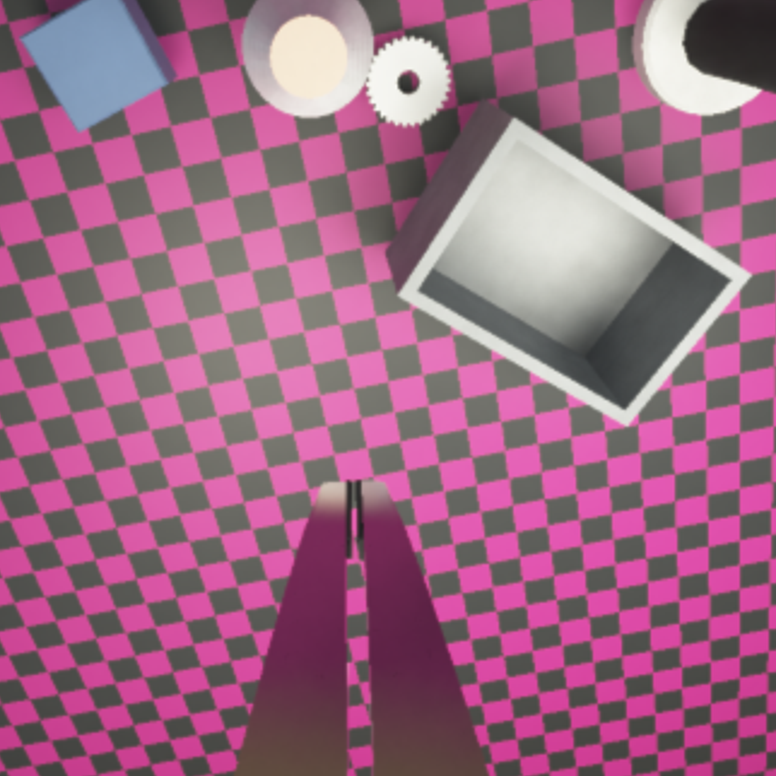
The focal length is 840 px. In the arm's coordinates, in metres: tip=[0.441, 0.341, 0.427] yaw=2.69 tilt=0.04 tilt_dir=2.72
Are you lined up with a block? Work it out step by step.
Block: at (100, 56)
Where the gripper would land: (319, 146)
Error right in the image: about -0.119 m
Error up in the image: about 0.059 m
Image right, in the arm's axes = (cos(yaw), sin(yaw)) = (cos(2.69), sin(2.69)) = (-0.900, 0.436)
Image up, in the arm's axes = (-sin(yaw), cos(yaw)) = (-0.436, -0.900)
Move = error right * image right + error up * image up = -0.119 * (-0.900, 0.436) + 0.059 * (-0.436, -0.900) = (0.081, -0.105) m
Target = tip + move = (0.441, 0.341) + (0.081, -0.105) = (0.522, 0.236) m
Length of the move = sqrt(0.081^2 + (-0.105)^2) = 0.133 m
Lined up (within 0.02 m)? 0.133 >= 0.02, so no
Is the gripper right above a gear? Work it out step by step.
Gear: at (425, 87)
Where the gripper would land: (319, 146)
Error right in the image: about 0.064 m
Error up in the image: about 0.035 m
Image right, in the arm's axes = (cos(yaw), sin(yaw)) = (cos(2.69), sin(2.69)) = (-0.900, 0.436)
Image up, in the arm's axes = (-sin(yaw), cos(yaw)) = (-0.436, -0.900)
Move = error right * image right + error up * image up = 0.064 * (-0.900, 0.436) + 0.035 * (-0.436, -0.900) = (-0.073, -0.004) m
Target = tip + move = (0.441, 0.341) + (-0.073, -0.004) = (0.368, 0.337) m
Length of the move = sqrt((-0.073)^2 + (-0.004)^2) = 0.073 m
Lined up (within 0.02 m)? 0.073 >= 0.02, so no
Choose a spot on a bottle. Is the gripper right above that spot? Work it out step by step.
Bottle: at (307, 46)
Where the gripper would land: (319, 146)
Error right in the image: about -0.006 m
Error up in the image: about 0.069 m
Image right, in the arm's axes = (cos(yaw), sin(yaw)) = (cos(2.69), sin(2.69)) = (-0.900, 0.436)
Image up, in the arm's axes = (-sin(yaw), cos(yaw)) = (-0.436, -0.900)
Move = error right * image right + error up * image up = -0.006 * (-0.900, 0.436) + 0.069 * (-0.436, -0.900) = (-0.025, -0.065) m
Target = tip + move = (0.441, 0.341) + (-0.025, -0.065) = (0.416, 0.276) m
Length of the move = sqrt((-0.025)^2 + (-0.065)^2) = 0.070 m
Lined up (within 0.02 m)? 0.070 >= 0.02, so no
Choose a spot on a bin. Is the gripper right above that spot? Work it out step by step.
Bin: at (557, 266)
Where the gripper would land: (319, 146)
Error right in the image: about 0.157 m
Error up in the image: about -0.083 m
Image right, in the arm's axes = (cos(yaw), sin(yaw)) = (cos(2.69), sin(2.69)) = (-0.900, 0.436)
Image up, in the arm's axes = (-sin(yaw), cos(yaw)) = (-0.436, -0.900)
Move = error right * image right + error up * image up = 0.157 * (-0.900, 0.436) + (-0.083) * (-0.436, -0.900) = (-0.105, 0.143) m
Target = tip + move = (0.441, 0.341) + (-0.105, 0.143) = (0.336, 0.484) m
Length of the move = sqrt((-0.105)^2 + 0.143^2) = 0.177 m
Lined up (within 0.02 m)? 0.177 >= 0.02, so no
